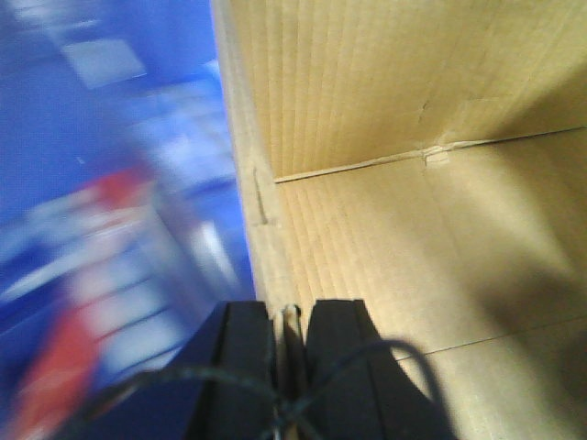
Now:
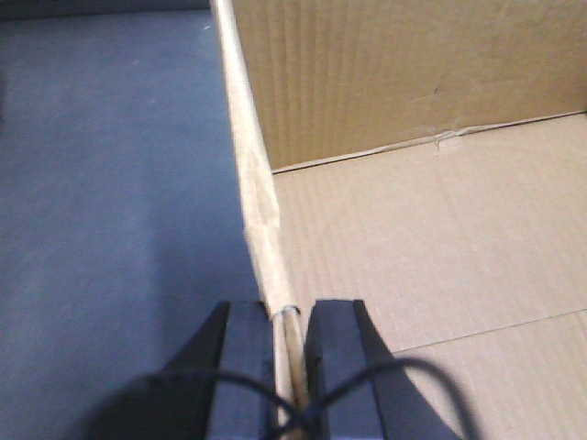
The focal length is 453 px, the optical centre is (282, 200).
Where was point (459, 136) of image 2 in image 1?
[445, 151]
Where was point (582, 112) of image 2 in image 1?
[562, 130]
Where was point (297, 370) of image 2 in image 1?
moved
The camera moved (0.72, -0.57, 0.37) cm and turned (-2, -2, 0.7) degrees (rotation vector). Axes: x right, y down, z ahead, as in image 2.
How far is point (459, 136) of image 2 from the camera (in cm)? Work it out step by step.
Same point in image 1: (445, 151)
Lens distortion: small
With the camera's turn undone = (445, 151) rotated by (2, 2, -0.7) degrees = (463, 132)
Parallax in x = 463 − 459 = 4 px, too small to triangulate
Depth ≈ 36.3 cm
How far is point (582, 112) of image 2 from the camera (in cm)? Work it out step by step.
Same point in image 1: (562, 130)
Lens distortion: small
With the camera's turn undone = (562, 130) rotated by (2, 2, -0.7) degrees = (585, 108)
Parallax in y = 108 − 112 = -4 px, too small to triangulate
Depth ≈ 36.9 cm
